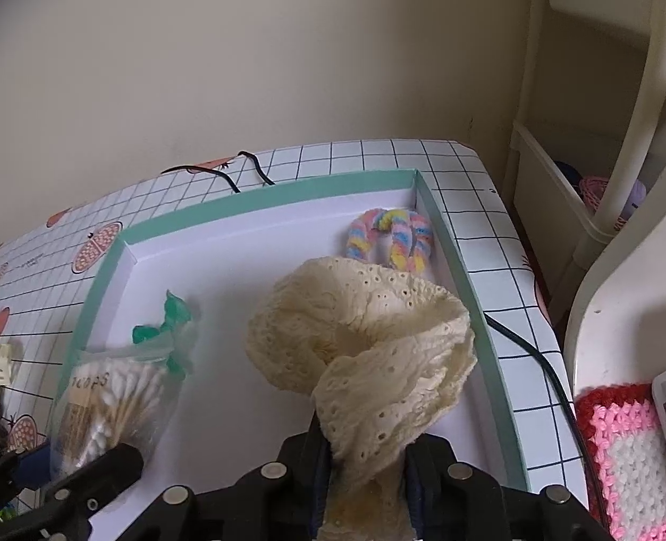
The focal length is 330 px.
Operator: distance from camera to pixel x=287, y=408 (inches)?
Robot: 5.5 inches.
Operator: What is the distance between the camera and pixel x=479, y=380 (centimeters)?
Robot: 12.3 centimeters.
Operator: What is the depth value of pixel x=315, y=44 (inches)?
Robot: 11.8 inches.
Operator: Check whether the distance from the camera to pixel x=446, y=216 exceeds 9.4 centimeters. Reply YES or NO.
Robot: YES.
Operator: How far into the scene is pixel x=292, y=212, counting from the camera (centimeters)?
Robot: 21.9 centimeters.
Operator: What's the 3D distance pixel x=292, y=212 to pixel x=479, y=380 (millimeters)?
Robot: 157 millimeters.
